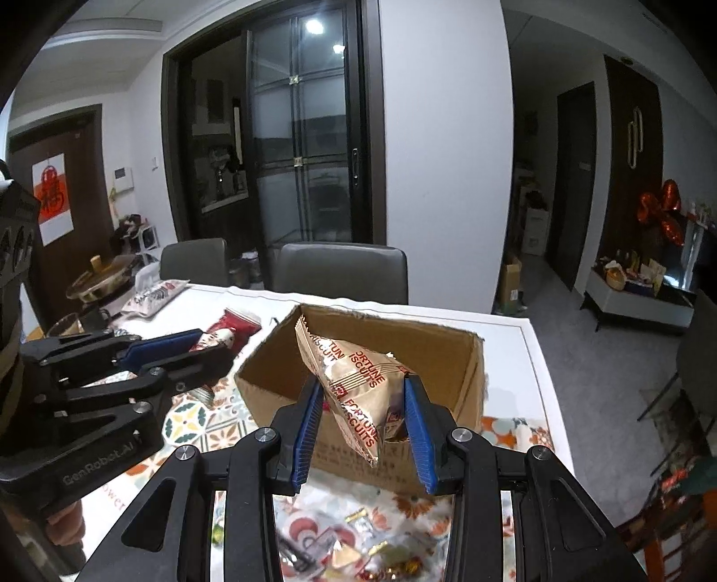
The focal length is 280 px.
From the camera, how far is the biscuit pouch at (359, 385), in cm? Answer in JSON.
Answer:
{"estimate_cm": 10.1}
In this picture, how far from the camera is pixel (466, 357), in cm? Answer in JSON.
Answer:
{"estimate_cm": 30.7}
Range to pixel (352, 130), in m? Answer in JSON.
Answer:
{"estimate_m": 1.176}
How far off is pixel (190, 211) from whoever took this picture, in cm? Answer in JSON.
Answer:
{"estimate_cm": 170.9}
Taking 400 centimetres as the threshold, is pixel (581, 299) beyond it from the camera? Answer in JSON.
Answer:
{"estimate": false}
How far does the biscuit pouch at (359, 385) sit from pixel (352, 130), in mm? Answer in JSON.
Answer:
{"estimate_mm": 1412}
